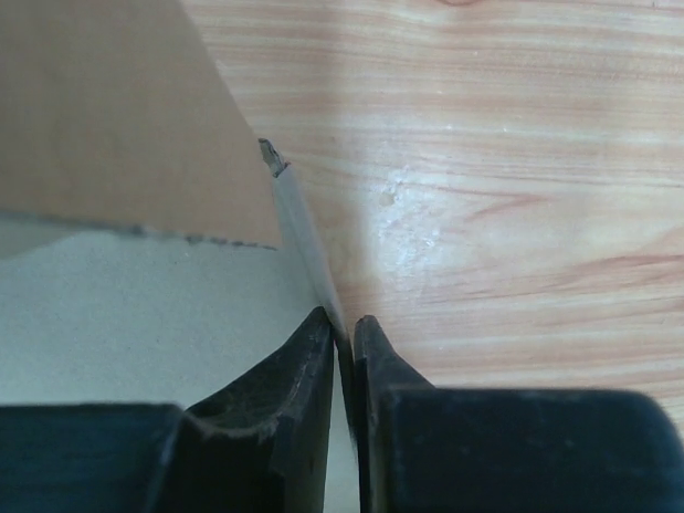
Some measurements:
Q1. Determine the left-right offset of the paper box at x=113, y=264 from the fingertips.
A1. left 7.6 cm

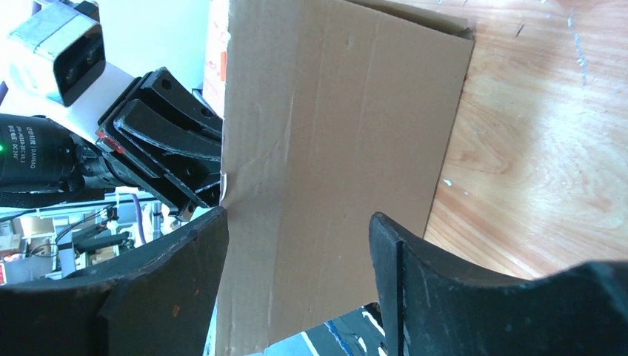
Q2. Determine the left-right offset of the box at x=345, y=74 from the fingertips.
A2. right 2.3 cm

